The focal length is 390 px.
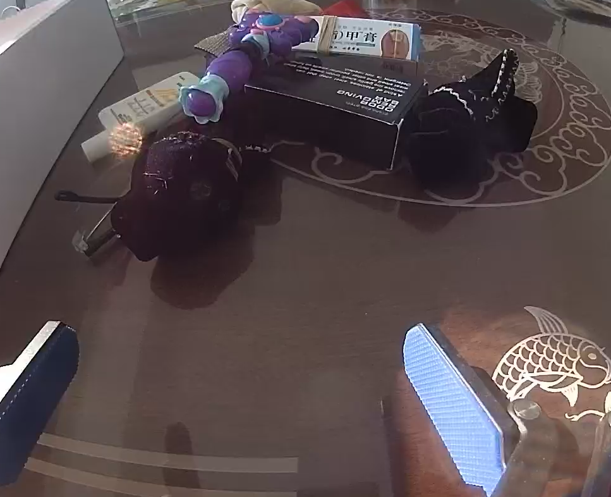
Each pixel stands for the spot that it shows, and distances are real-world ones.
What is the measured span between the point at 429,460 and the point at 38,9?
500 mm

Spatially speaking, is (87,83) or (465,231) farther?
(87,83)

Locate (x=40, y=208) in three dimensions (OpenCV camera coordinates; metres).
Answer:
(-0.182, -0.023, 0.224)

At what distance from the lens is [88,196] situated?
227mm

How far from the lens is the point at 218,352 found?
160 mm

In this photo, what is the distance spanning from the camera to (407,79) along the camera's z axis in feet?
0.719

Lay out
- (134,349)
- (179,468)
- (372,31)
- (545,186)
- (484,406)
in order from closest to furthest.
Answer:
(484,406) → (179,468) → (134,349) → (545,186) → (372,31)

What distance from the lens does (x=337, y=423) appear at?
0.456 feet

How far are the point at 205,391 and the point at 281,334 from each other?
0.131ft

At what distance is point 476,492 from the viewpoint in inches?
4.55

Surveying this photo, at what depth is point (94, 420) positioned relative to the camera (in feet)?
0.455

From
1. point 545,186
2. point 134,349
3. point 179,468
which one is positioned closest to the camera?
point 179,468

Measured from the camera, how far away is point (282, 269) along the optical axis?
0.184 meters

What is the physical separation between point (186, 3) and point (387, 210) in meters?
0.534

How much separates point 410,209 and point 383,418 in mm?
109

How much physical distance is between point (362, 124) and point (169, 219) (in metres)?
0.114

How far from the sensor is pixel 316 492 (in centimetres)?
12.2

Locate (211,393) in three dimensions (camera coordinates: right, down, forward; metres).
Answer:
(-0.036, 0.060, 0.148)

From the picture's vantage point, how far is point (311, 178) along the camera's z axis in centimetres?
22.1

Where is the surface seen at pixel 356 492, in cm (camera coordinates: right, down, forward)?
(2.2, 8.9, 12.1)

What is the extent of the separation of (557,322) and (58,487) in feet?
0.757

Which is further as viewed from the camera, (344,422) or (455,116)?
(455,116)

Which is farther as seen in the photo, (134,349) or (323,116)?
(323,116)
